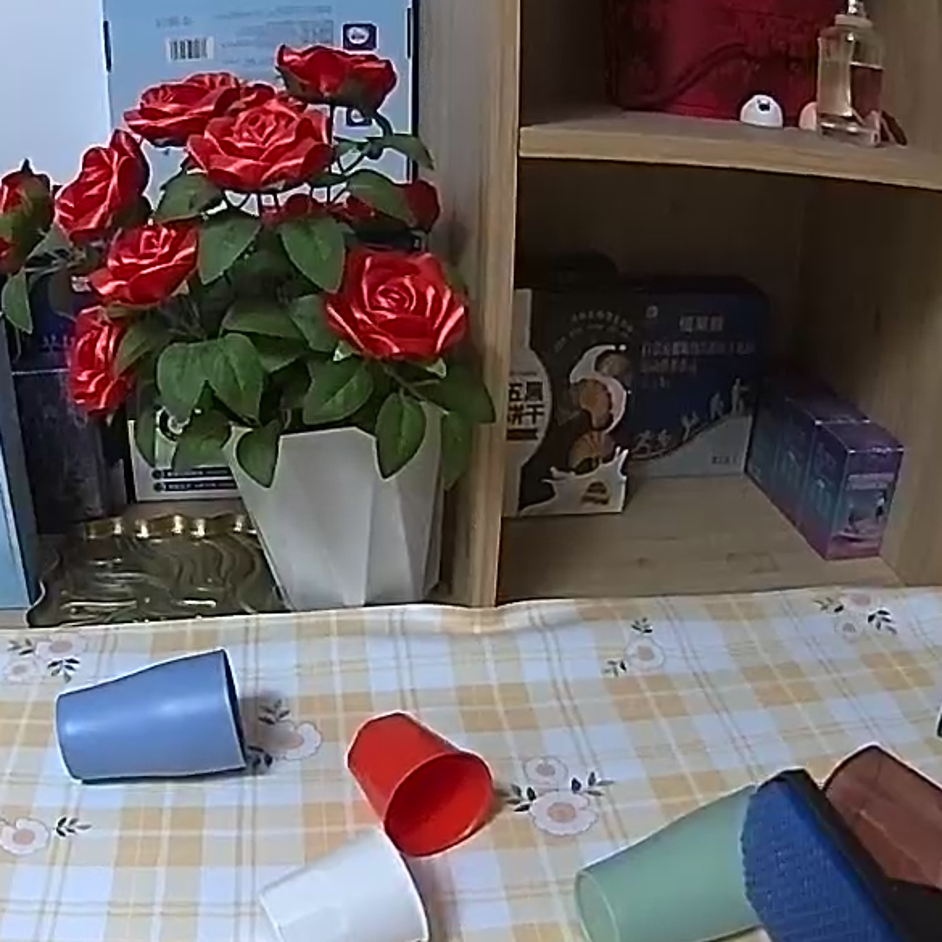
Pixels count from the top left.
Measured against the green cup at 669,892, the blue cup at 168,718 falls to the left in the image.
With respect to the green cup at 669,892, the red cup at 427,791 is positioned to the left in the frame.
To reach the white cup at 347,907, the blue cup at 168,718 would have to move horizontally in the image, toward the right.
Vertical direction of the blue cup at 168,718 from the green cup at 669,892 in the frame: up
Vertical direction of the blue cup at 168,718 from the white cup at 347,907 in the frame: up
